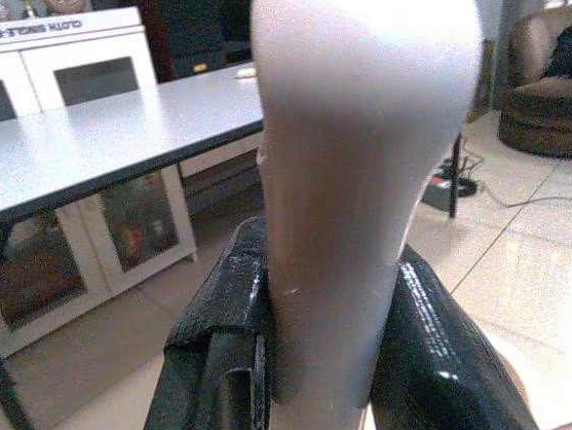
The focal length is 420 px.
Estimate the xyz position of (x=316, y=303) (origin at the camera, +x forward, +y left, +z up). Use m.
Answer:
(0.062, -0.004, -0.013)

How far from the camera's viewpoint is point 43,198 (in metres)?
0.514

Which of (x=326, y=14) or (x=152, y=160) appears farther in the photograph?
(x=152, y=160)

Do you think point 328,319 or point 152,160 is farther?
point 152,160

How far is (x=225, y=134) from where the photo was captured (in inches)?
26.74

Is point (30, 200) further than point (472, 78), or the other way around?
point (30, 200)

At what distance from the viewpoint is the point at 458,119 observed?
0.063 meters

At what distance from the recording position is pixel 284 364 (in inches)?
2.84

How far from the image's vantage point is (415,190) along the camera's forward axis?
0.061 metres

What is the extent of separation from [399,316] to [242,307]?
0.98 inches

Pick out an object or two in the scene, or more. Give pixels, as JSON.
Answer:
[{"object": "broom handle", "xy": [344, 187]}]

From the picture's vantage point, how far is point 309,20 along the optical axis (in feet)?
0.189

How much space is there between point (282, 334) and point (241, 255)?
1.5cm

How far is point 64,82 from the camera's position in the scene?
1.082m

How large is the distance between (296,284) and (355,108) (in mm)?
27

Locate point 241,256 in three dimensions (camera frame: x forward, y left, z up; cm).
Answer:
(7.4, 0.8, -0.7)

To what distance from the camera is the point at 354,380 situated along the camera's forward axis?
7.2 cm
